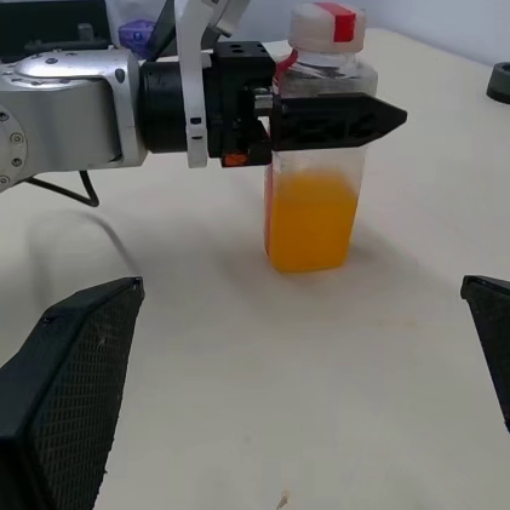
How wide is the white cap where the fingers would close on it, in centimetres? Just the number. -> 2.5
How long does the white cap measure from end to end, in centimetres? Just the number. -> 3.7
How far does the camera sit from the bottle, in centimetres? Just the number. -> 28.5
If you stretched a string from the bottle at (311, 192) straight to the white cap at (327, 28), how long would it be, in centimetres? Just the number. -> 9.1
